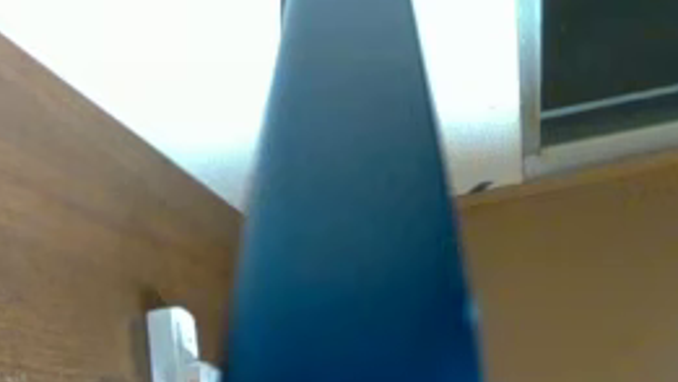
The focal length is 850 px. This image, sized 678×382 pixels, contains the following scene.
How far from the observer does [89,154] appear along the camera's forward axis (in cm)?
71.5

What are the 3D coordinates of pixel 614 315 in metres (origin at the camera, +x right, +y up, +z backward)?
(0.349, -0.158, -1.050)

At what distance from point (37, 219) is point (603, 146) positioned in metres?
0.770

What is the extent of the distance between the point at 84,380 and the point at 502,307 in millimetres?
620

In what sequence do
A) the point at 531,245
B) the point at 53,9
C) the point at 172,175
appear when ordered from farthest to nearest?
the point at 531,245, the point at 172,175, the point at 53,9

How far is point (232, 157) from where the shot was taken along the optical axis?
906 millimetres

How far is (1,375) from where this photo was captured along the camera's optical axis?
0.525m

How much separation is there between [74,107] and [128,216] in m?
0.108

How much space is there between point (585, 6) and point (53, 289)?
54.7 cm

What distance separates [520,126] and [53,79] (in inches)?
19.83

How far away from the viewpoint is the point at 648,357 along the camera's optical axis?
102.1cm

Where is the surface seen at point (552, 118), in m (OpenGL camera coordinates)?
(0.272, 0.090, -1.092)

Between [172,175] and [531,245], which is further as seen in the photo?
[531,245]

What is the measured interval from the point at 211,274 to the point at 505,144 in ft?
1.205

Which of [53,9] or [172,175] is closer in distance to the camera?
[53,9]

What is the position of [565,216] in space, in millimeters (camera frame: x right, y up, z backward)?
(298, -36, -1111)

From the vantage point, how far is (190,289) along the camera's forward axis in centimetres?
86.8

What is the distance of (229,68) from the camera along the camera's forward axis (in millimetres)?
717

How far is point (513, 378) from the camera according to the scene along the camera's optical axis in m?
1.057

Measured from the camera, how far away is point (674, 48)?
0.915m

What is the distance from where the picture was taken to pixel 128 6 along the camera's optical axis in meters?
0.612

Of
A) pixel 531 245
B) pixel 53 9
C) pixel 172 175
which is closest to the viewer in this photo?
pixel 53 9
